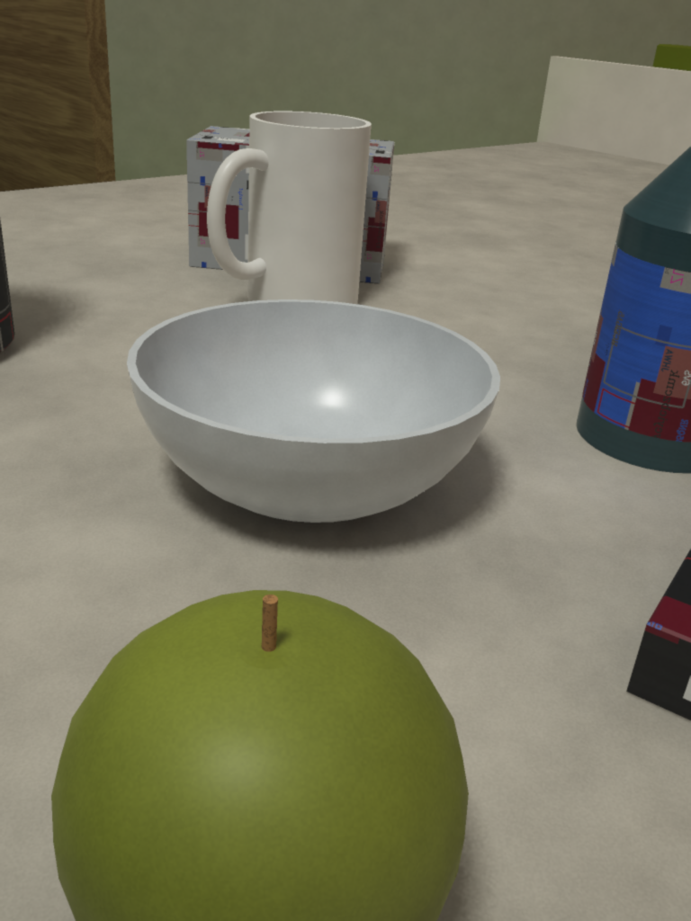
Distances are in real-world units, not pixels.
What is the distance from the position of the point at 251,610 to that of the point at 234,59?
3.043 m

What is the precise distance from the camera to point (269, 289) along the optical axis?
1.646 feet

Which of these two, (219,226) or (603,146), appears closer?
(219,226)

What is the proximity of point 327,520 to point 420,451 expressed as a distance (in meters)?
0.046

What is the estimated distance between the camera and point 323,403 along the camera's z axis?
0.370 m

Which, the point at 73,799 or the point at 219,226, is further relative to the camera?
the point at 219,226

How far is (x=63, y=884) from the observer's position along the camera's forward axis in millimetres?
144

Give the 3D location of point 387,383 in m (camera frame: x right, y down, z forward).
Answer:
(0.018, -0.033, 0.366)

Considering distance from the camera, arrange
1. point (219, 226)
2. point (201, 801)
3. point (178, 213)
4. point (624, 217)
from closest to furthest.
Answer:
point (201, 801), point (624, 217), point (219, 226), point (178, 213)

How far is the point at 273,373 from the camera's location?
370 mm

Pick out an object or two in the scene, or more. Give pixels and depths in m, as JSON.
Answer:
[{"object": "mug", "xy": [297, 206], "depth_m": 0.473}]

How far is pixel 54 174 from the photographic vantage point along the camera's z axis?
1.499m

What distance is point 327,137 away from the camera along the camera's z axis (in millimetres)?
457

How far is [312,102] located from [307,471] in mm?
2927

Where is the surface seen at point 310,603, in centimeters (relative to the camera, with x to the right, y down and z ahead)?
(-0.7, 2.7, 16.1)

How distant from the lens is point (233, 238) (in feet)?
1.860

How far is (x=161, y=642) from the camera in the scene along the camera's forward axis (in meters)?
0.150

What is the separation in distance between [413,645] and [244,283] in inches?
14.01
